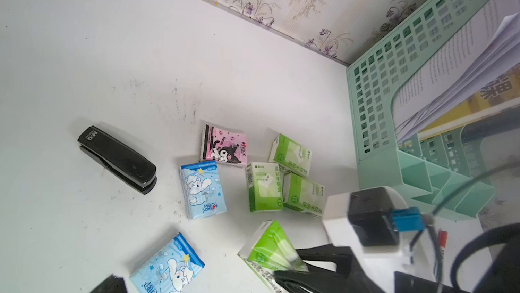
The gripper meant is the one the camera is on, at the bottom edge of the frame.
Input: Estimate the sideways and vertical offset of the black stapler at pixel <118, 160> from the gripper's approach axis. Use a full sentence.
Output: To center the black stapler at pixel <118, 160> on the tool axis, the gripper moves 14.8 centimetres to the left and 5.1 centimetres down.
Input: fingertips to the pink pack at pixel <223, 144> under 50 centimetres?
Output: yes
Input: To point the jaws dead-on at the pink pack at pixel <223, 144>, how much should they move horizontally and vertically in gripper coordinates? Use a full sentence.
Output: In the gripper's own frame, pointing the fingers straight at the pink pack at pixel <223, 144> calls for a shift of 2.2 centimetres to the left and 6.7 centimetres down.
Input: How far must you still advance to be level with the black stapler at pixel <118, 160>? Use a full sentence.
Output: Along the tool axis, the black stapler at pixel <118, 160> sits beyond the tool tip by 19.2 centimetres.
